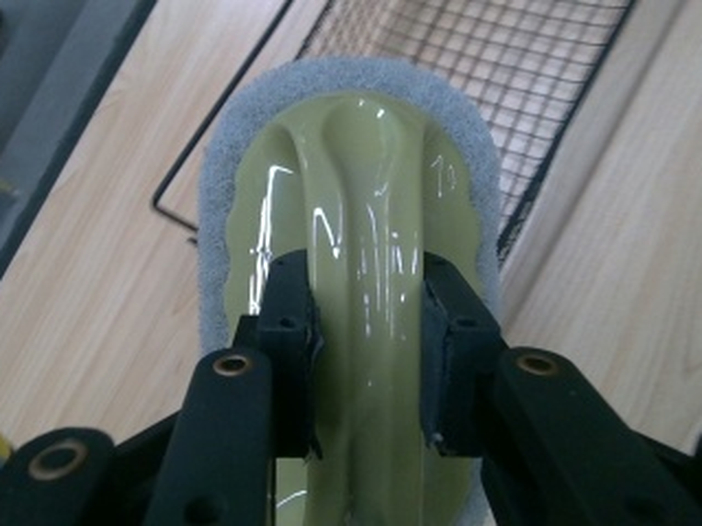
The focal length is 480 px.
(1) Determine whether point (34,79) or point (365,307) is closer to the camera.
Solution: I'd say point (365,307).
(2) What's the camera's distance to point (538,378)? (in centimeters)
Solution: I'd say 7.0 cm.
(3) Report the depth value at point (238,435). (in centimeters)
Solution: Maybe 5.7 cm.
